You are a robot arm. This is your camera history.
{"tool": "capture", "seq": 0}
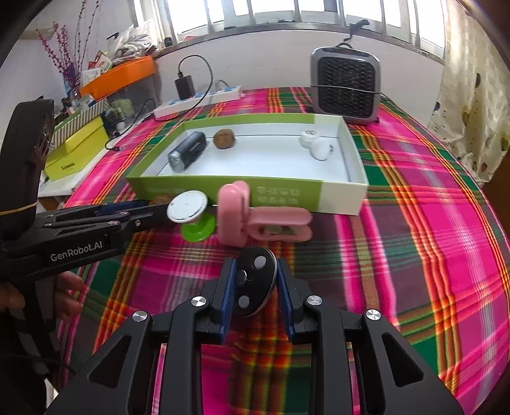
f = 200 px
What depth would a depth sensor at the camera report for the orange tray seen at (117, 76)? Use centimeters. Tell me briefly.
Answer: Approximately 36.6cm.
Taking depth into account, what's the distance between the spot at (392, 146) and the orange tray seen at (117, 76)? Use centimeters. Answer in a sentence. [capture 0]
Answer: They're about 69.5cm apart.
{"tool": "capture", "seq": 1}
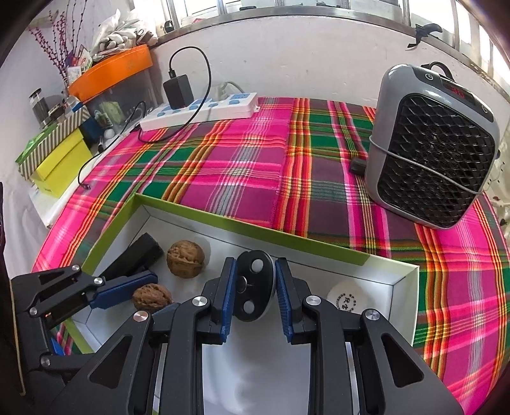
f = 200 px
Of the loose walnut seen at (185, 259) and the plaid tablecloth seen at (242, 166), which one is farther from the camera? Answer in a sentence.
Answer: The plaid tablecloth lies farther out.
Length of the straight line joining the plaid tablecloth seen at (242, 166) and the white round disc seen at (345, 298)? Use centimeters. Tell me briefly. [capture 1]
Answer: Best guess: 17.4cm.
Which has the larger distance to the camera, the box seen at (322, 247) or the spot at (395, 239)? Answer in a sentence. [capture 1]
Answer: The spot at (395, 239) is farther.
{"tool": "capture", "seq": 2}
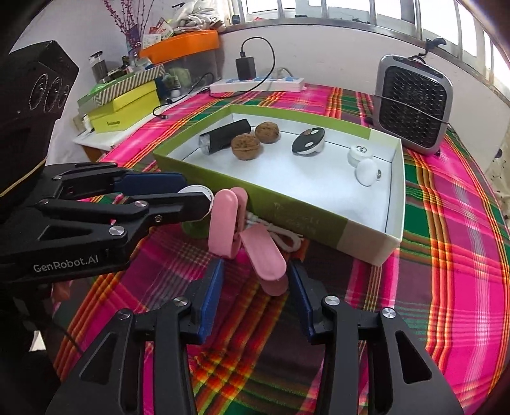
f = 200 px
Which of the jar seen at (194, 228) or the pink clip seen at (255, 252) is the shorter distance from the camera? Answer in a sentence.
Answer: The pink clip sits closer.
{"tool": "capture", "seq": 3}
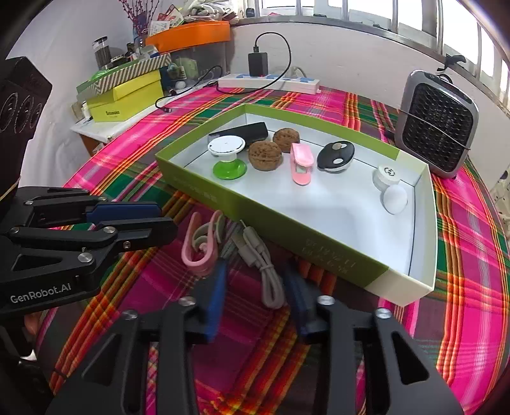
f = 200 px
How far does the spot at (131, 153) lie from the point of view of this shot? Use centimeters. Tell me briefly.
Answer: 24.8cm.
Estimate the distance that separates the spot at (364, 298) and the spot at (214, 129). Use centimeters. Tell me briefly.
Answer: Best guess: 22.3cm.
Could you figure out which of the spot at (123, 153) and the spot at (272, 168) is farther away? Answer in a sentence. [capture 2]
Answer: The spot at (123, 153), it's more distant.
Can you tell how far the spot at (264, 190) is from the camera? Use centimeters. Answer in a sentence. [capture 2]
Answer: It's roughly 12.9cm from the lens.
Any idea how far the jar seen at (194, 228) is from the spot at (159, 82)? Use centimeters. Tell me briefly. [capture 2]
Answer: About 66.6cm.
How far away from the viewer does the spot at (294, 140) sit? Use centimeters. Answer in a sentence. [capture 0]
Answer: The camera is 24.7cm from the spot at (294, 140).
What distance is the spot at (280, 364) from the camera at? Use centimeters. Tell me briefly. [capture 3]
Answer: Roughly 8.8cm.
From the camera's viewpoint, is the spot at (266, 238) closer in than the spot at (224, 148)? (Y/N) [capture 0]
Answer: Y
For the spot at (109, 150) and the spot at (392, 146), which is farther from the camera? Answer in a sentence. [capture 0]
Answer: It would be the spot at (109, 150).
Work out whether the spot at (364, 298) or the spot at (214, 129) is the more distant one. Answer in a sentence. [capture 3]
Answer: I'd go with the spot at (214, 129).
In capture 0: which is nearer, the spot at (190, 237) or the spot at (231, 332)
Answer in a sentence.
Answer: It's the spot at (231, 332).
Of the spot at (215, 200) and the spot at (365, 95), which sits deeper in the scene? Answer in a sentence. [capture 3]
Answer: The spot at (365, 95) lies farther out.
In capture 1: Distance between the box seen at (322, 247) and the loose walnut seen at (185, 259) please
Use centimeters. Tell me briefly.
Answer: Close to 9.0cm.
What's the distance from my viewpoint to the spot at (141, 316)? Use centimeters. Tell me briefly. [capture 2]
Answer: Roughly 6.8cm.
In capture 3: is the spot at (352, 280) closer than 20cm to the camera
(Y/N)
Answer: Y
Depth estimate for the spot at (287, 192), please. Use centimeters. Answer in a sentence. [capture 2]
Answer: I'd say 17.5cm.
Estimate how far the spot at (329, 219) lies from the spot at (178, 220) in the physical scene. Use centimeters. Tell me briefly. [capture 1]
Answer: About 13.1cm apart.
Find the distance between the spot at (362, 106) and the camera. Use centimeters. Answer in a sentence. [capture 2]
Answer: The depth is 32.5cm.
